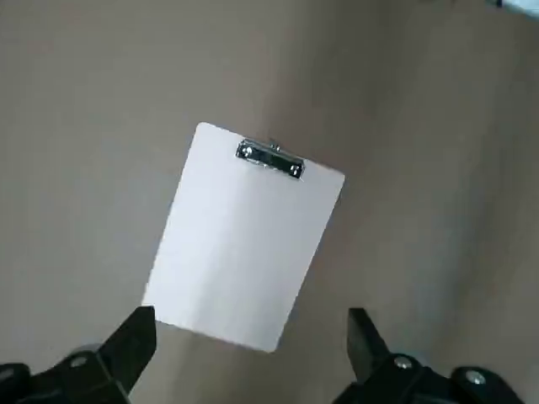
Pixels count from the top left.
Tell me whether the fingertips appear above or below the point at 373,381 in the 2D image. Above
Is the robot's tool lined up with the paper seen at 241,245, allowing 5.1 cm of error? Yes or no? No
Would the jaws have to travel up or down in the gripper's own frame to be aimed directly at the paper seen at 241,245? Down
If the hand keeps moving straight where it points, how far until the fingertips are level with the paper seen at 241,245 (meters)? 0.328 m
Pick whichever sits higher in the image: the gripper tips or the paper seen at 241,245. The paper seen at 241,245
